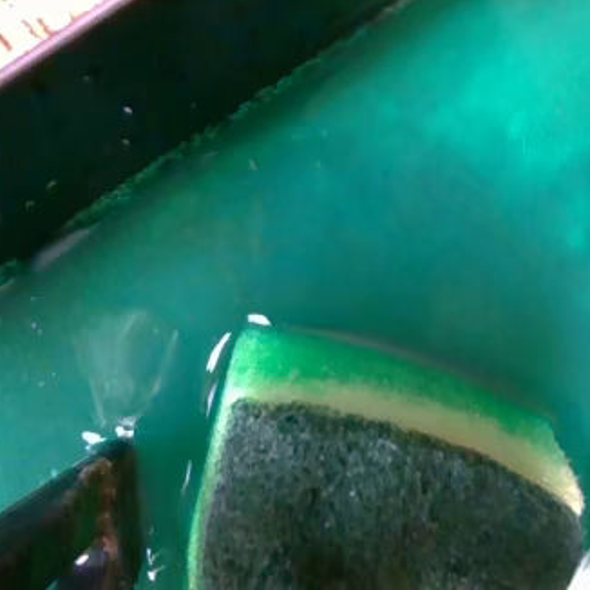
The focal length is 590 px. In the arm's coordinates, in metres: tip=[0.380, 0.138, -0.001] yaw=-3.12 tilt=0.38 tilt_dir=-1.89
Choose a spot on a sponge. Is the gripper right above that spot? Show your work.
Sponge: pixel (388, 482)
Spot straight below the gripper: (374, 473)
Error right in the image ≈ 0.000 m
Error up in the image ≈ 0.006 m
Image right, in the arm's axes = (cos(yaw), sin(yaw)) = (cos(-3.12), sin(-3.12)) = (-1.000, -0.022)
Image up, in the arm's axes = (-sin(yaw), cos(yaw)) = (0.022, -1.000)
Move = error right × image right + error up × image up = 0.000 × (-1.000, -0.022) + 0.006 × (0.022, -1.000) = (0.000, -0.006) m
New position = tip + move = (0.380, 0.138) + (0.000, -0.006) = (0.380, 0.132) m
Distance to move = √(0.000² + (-0.006)²) = 0.006 m
Lined up (within 0.02 m)? 0.006 < 0.02, so yes
